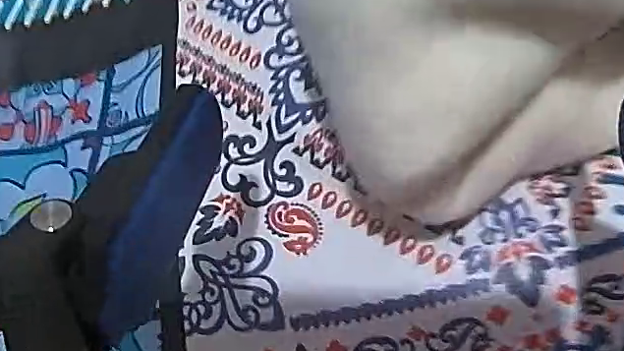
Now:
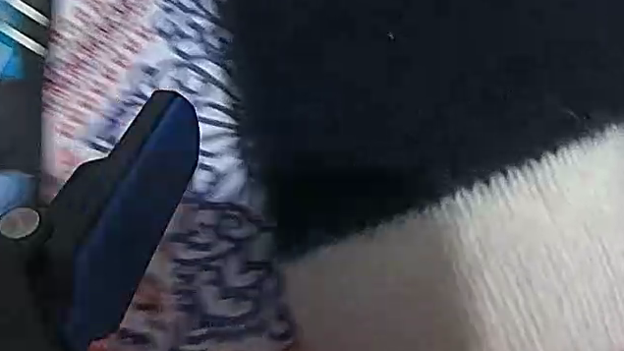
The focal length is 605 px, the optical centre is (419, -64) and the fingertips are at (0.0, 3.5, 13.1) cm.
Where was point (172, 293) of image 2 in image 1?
[269, 93]
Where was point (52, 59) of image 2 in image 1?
out of view
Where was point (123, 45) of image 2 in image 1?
out of view
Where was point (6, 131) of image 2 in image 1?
[141, 26]
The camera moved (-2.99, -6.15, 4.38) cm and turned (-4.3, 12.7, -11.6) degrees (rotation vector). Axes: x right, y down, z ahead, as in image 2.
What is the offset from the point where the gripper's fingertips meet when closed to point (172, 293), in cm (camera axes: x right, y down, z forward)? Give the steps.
Match in image 1: (269, 93)
Lens distortion: too large to triangulate
Estimated depth: about 11.2 cm
Right of the camera: about -5.6 cm
Down from the camera: about 8.1 cm
Offset = (right, down, depth) - fingertips = (-5.6, 8.1, 11.2) - (0.0, 3.5, 13.1) = (-5.6, 4.6, -1.9) cm
Between the fingers? no
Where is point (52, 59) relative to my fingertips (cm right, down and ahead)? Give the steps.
Match in image 1: out of view, so can't triangulate
Estimated depth: about 14.7 cm
Right of the camera: about -10.5 cm
Down from the camera: about 3.5 cm
Offset = (right, down, depth) - fingertips = (-10.5, 3.5, 14.7) - (0.0, 3.5, 13.1) = (-10.5, 0.0, 1.6) cm
Between the fingers? no
